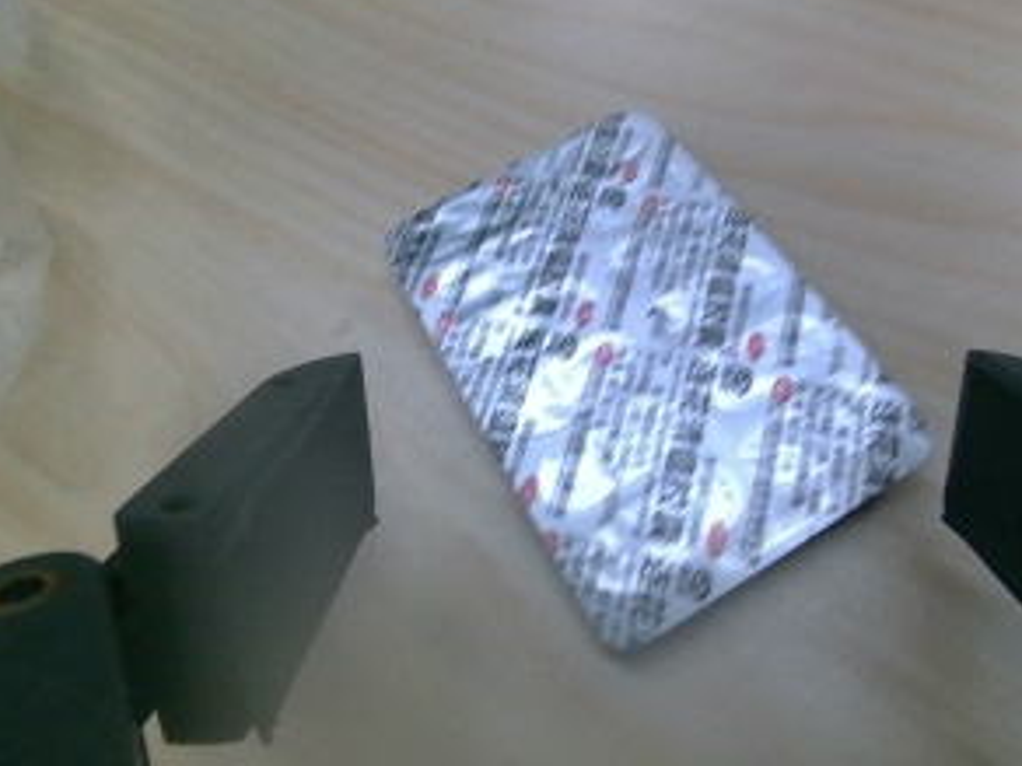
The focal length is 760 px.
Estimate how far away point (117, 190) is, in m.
0.165
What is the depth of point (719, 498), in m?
0.112
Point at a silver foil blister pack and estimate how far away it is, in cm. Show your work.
Pixel: (652, 369)
Edge pixels: (495, 450), (797, 274)
Apparent size = sqrt((797 - 495)^2 + (450 - 274)^2) = 350 px
Physical size: about 5.8 cm
Distance = focal length * physical size / apparent size = 760 * 5.8 / 350 = 12.6 cm
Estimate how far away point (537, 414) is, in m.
0.121
